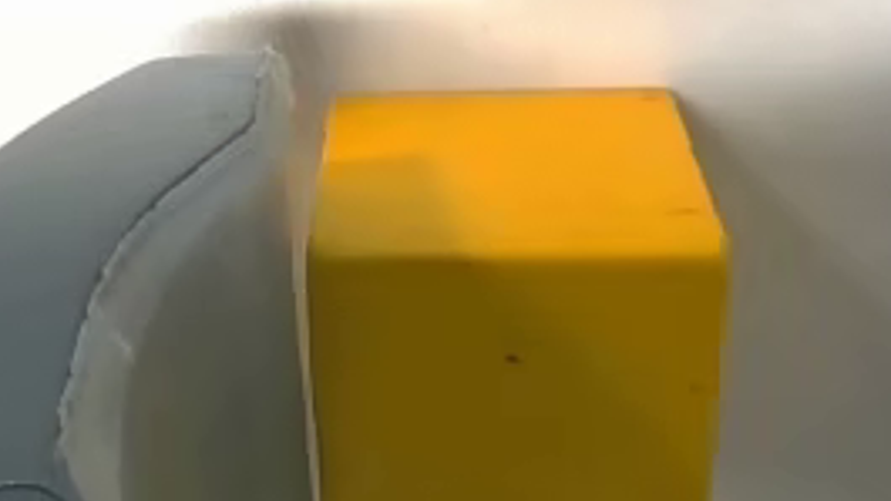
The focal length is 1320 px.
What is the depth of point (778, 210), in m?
0.16
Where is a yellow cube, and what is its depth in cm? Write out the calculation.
Pixel: (516, 337)
Endpoints: (311, 331), (724, 331)
Span in pixels = 724 - 311 = 413 px
True span ≈ 3.8 cm
Distance = focal length * true span / span in pixels = 1320 * 3.8 / 413 = 12.1 cm
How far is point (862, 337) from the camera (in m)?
0.17
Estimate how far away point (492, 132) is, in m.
0.14
